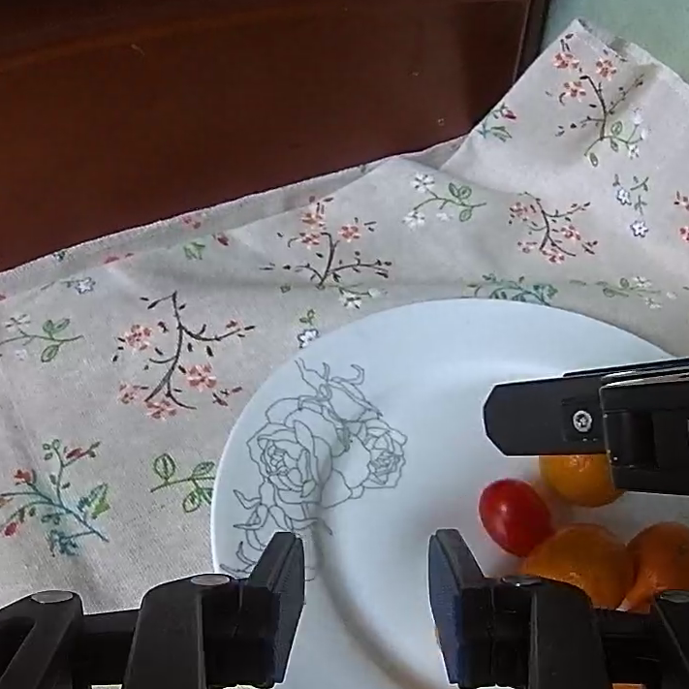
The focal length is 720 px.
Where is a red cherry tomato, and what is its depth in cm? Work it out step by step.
Position in the image: (516, 516)
Endpoints: (489, 535), (538, 493)
Size in the image = sqrt((538 - 489)**2 + (535 - 493)**2) = 65 px
Actual size ~ 2.0 cm
Depth = focal length * actual size / size in the image = 720 * 2.0 / 65 = 22.2 cm
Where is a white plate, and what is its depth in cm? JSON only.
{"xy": [365, 433], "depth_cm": 25.0}
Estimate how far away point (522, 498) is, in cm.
21.5
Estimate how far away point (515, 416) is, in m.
0.180
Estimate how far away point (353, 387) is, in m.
0.257
